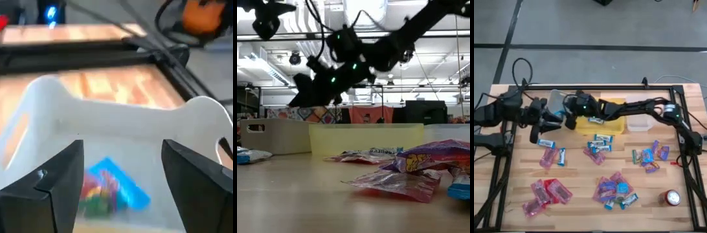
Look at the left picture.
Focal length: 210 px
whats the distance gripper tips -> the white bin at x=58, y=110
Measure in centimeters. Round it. 14
